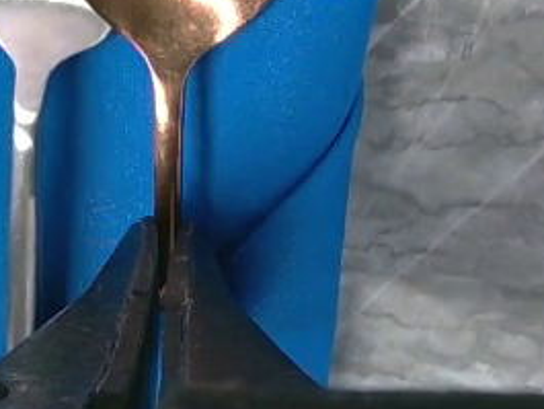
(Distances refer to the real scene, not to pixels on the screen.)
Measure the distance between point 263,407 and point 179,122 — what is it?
0.099 metres

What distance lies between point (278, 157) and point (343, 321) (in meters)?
0.045

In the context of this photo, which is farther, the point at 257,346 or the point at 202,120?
the point at 202,120

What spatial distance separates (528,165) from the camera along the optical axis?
146 mm

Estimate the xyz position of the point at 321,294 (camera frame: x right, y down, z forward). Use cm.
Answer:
(0.9, 1.7, 16.2)

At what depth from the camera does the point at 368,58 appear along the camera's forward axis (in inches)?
5.54

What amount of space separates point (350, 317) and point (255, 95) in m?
0.056

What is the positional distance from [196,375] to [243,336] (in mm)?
13

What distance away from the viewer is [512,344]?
6.58 inches

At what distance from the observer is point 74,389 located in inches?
3.00

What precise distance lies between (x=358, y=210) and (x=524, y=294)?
0.036 m

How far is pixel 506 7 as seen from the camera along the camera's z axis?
132 millimetres

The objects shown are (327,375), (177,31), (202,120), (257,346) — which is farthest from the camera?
(327,375)

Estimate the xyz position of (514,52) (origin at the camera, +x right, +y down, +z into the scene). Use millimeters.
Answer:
(40, -25, 136)

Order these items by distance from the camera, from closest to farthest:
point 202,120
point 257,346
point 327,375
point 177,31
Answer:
point 257,346
point 177,31
point 202,120
point 327,375

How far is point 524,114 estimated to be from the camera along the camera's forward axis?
14.1cm

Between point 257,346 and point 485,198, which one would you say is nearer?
point 257,346

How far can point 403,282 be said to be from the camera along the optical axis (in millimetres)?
164

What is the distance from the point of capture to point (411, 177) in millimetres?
152

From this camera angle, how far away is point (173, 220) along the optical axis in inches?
5.60

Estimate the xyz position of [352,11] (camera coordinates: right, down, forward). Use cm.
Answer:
(1.3, -3.1, 13.0)

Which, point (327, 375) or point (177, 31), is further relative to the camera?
point (327, 375)

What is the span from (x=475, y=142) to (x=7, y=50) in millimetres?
84
